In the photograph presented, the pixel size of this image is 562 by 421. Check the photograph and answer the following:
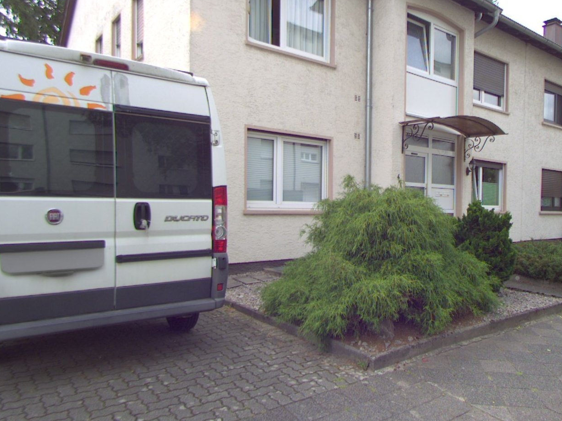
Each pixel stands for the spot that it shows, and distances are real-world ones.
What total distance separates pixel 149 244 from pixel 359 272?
78.2 inches

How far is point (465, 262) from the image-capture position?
4.99m

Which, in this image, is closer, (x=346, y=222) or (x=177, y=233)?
(x=177, y=233)

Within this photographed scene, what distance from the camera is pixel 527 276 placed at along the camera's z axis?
808 cm

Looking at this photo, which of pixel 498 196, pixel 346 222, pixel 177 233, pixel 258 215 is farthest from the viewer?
pixel 498 196

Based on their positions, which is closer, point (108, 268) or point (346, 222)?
point (108, 268)

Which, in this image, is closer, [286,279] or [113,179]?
[113,179]

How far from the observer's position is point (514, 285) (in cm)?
698

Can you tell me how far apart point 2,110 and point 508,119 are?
1251cm

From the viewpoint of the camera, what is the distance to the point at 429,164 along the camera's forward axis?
962cm

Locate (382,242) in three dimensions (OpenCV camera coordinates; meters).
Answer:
(1.05, 0.32, 4.59)

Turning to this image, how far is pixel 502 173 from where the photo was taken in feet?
41.2

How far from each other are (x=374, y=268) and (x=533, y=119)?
11.4m

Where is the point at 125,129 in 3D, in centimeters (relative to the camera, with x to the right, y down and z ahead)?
(-124, -62, 377)

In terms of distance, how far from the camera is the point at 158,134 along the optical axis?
12.9 feet

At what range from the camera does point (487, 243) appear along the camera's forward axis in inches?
239

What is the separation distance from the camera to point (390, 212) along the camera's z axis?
4.71m

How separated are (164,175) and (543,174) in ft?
44.1

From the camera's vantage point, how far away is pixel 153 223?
384 centimetres

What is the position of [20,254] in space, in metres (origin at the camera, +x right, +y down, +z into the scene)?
(-1.86, 0.31, 3.43)

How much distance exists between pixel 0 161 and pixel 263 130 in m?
5.08

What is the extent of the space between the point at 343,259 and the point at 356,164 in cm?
497

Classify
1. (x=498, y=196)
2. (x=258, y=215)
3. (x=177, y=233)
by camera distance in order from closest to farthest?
(x=177, y=233) → (x=258, y=215) → (x=498, y=196)
